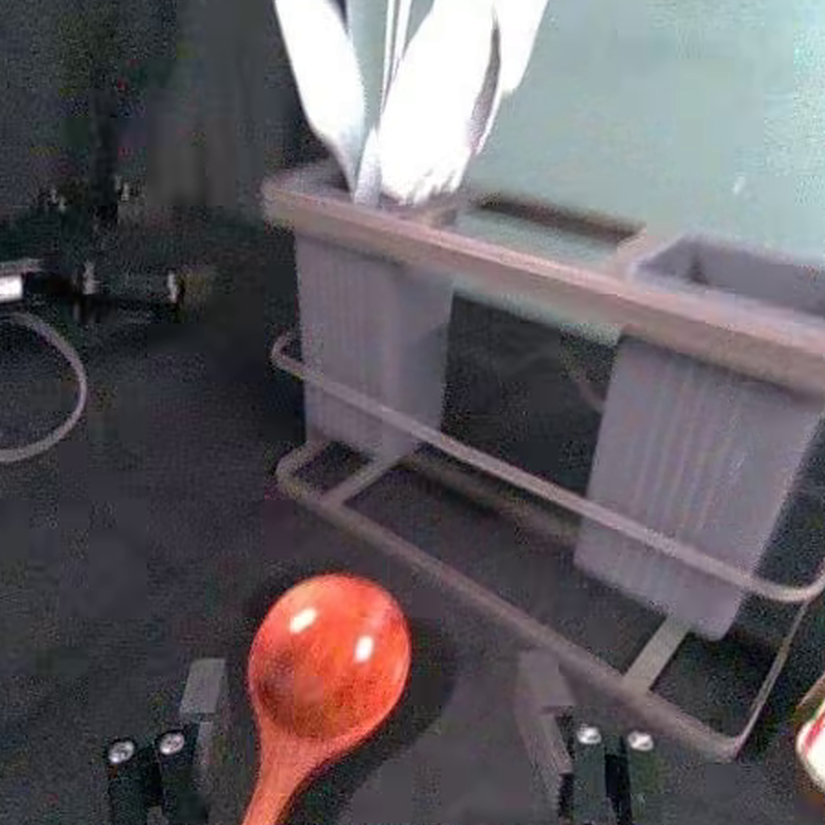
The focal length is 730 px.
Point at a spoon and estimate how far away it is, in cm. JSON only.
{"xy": [329, 651], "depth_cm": 28.3}
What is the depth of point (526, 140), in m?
0.821
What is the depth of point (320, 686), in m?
0.278
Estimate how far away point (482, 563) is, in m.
0.341
